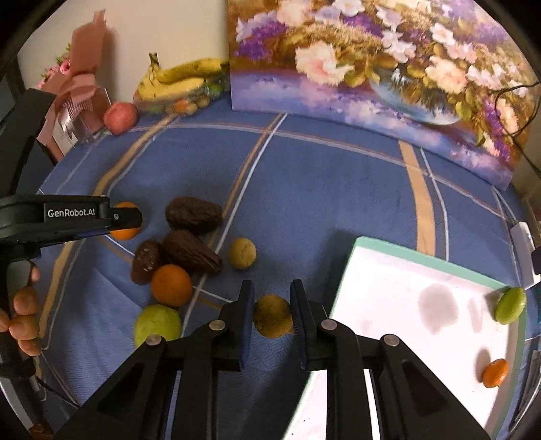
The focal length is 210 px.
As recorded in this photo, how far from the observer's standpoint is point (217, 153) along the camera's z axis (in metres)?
0.25

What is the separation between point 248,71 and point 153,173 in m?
0.22

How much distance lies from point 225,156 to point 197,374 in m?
0.24

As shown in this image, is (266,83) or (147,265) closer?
(147,265)

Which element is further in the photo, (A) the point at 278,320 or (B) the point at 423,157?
(B) the point at 423,157

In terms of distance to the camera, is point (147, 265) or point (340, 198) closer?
point (147, 265)

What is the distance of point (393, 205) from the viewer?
0.20 m

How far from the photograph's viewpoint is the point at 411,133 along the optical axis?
0.25m

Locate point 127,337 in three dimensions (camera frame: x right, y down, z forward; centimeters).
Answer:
(-13.3, 9.9, 14.1)

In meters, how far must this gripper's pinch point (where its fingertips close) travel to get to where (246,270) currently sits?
0.05

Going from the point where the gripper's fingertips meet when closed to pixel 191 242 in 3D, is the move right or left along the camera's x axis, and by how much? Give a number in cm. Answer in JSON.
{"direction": "left", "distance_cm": 6.6}

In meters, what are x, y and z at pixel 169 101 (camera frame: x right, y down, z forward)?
(-0.194, -0.251, 0.308)

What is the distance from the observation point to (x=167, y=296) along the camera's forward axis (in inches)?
5.60

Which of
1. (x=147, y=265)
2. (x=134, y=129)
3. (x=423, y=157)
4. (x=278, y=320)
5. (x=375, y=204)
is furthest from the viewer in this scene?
(x=134, y=129)

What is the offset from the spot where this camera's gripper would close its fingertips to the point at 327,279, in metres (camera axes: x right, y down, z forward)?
(0.048, 0.003, 0.036)

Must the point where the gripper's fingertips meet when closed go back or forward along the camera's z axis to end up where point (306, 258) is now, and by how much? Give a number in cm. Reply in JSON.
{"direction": "forward", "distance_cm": 4.6}

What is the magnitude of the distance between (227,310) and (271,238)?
0.10m

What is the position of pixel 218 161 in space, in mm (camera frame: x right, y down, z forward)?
(-64, -88, 243)

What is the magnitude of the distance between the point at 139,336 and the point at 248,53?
38.4 cm

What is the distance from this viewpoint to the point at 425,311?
139 millimetres

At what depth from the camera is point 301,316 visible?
0.08 metres

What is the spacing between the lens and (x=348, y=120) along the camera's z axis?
0.908 ft

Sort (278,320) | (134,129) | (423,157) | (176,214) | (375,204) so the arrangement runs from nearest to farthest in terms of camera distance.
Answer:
(278,320) < (176,214) < (375,204) < (423,157) < (134,129)

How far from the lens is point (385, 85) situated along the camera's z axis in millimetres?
213

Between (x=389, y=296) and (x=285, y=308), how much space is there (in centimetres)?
10.3

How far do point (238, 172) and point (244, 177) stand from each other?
0.01m

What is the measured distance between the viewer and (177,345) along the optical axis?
0.07 meters
